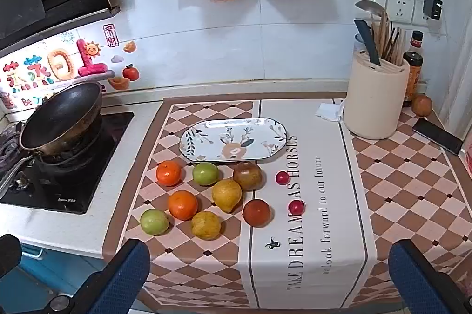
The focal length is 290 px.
If this image were displayed normally, would the phone show up on the left or right half?
right
If the robot was trying to centre the phone, did its aim overshoot to the right?
no
